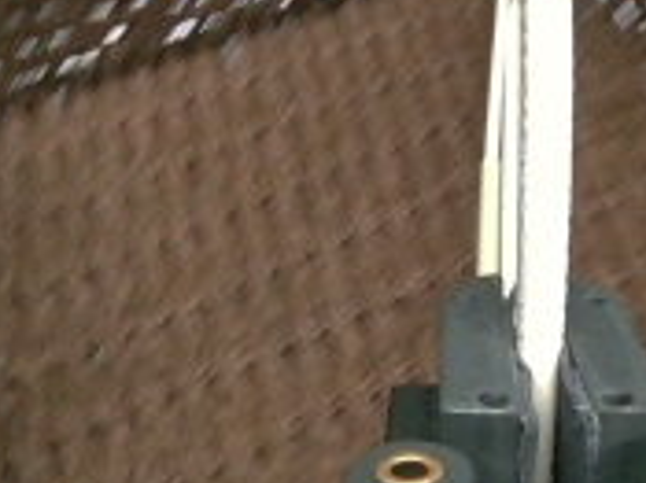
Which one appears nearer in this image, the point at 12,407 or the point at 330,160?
the point at 12,407

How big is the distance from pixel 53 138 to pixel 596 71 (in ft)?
0.64

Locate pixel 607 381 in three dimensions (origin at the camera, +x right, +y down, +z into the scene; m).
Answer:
(0.030, 0.015, 0.080)

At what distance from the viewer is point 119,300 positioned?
0.26m

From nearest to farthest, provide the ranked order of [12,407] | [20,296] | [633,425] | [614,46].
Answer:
[633,425] < [12,407] < [20,296] < [614,46]

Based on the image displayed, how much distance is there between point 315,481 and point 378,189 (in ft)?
0.33

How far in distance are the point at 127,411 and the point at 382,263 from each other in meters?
0.09

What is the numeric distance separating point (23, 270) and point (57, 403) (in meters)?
0.05

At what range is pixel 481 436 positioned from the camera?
0.08 meters

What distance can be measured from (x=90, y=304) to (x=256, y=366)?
5.7 cm

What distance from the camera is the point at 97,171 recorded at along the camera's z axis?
0.29 m

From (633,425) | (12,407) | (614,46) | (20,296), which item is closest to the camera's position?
(633,425)

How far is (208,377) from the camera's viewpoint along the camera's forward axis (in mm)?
240

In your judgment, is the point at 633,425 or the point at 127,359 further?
the point at 127,359

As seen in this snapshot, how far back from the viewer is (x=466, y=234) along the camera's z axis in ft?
0.84

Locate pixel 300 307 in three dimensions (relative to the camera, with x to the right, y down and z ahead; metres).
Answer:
(-0.006, 0.021, 0.249)

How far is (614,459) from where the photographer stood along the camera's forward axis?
0.07m

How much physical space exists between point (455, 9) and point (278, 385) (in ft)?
0.54

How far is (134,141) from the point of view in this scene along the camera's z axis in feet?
0.96

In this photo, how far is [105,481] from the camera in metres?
0.23

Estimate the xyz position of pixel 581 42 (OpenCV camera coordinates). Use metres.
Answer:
(0.098, -0.076, 0.299)

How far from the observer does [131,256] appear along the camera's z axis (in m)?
0.27

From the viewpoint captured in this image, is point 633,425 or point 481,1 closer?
point 633,425
